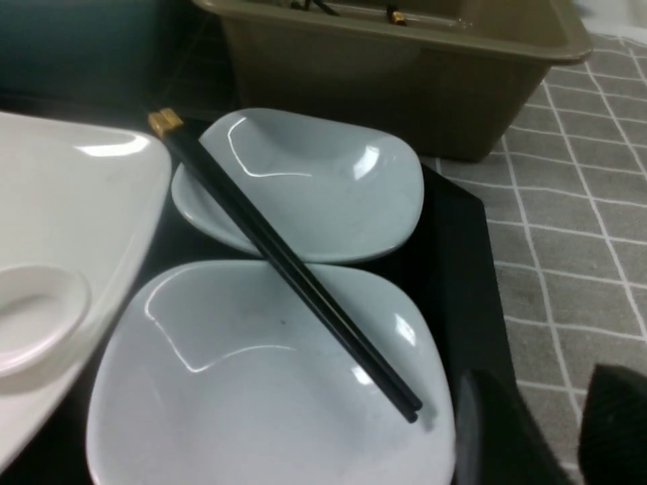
pixel <61, 432> camera range - 23 cm
farther item, pixel <386, 310> vs pixel <104, 458> - pixel <386, 310>
pixel <312, 413> camera range - 25 cm
far object pixel <271, 307> vs pixel <340, 238> - pixel <340, 238>
camera range to pixel <328, 39> - 33 cm
d(pixel <312, 413>, pixel <61, 432>) - 10 cm
